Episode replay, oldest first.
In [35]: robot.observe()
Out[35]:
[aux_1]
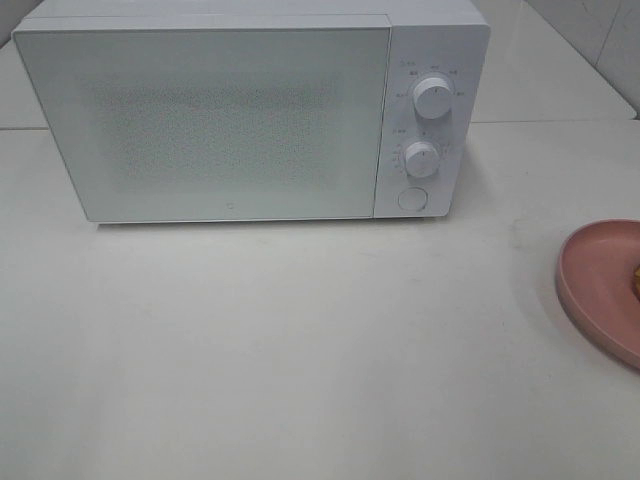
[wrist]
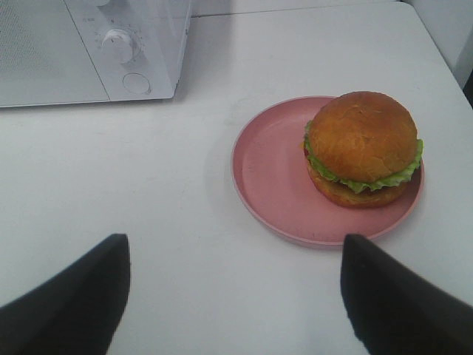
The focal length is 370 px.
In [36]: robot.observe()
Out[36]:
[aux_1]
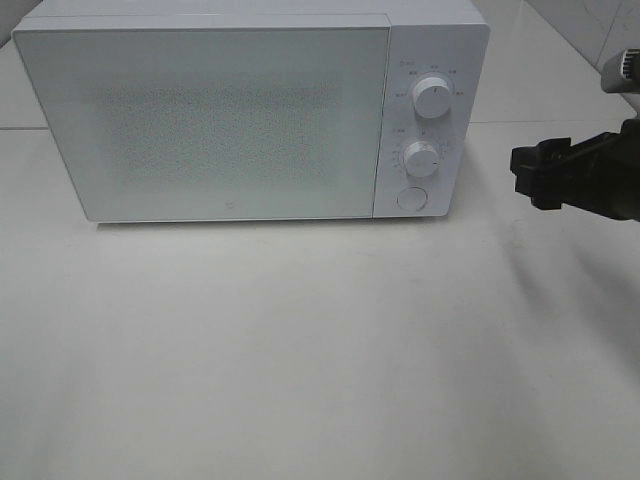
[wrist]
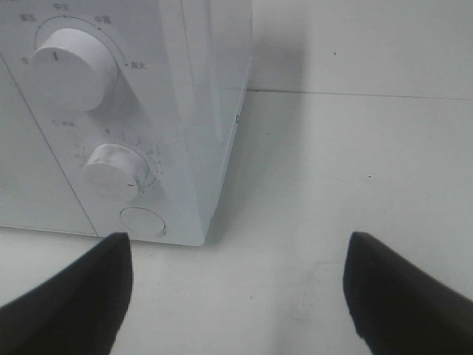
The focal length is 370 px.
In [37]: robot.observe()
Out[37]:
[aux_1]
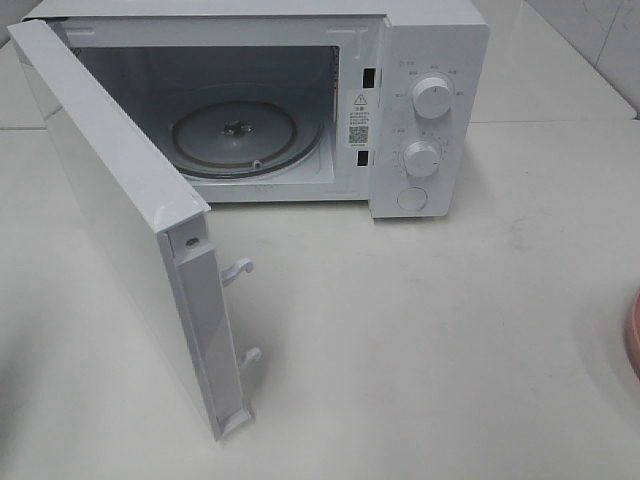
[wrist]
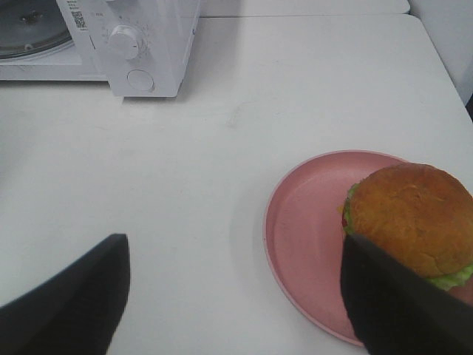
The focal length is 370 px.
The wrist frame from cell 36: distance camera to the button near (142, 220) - 28.8 centimeters.
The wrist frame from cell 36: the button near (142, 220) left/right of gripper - Left.
